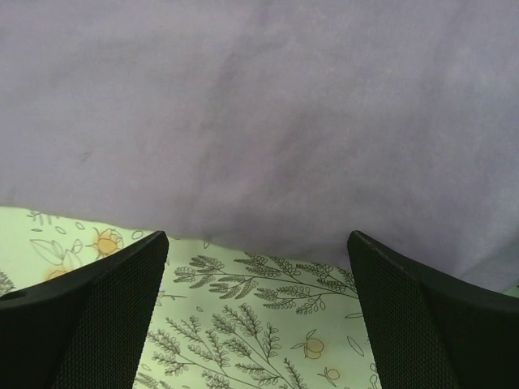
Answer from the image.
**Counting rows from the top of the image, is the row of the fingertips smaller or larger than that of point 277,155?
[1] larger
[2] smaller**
1

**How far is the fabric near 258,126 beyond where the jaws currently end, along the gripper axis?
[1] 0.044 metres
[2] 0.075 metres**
1

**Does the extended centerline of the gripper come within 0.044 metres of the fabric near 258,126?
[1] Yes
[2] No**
1

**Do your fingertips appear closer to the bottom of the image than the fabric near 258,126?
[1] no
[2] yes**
2

